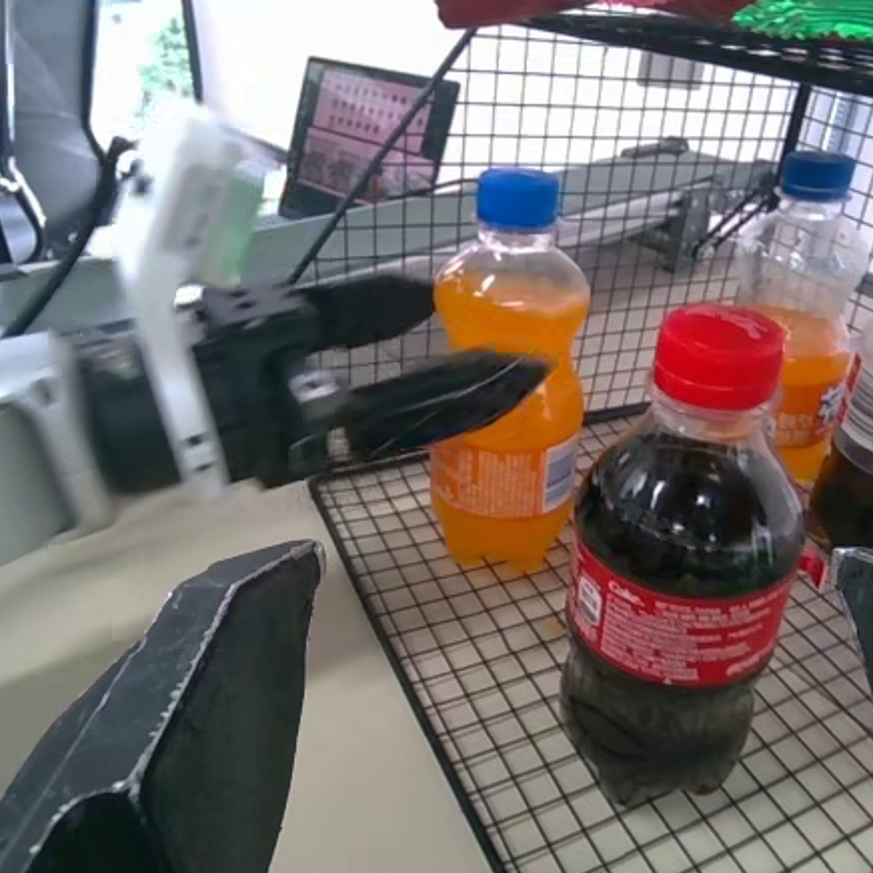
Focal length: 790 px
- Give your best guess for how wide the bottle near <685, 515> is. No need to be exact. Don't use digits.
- six centimetres
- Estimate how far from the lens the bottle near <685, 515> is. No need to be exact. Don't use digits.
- twenty-one centimetres
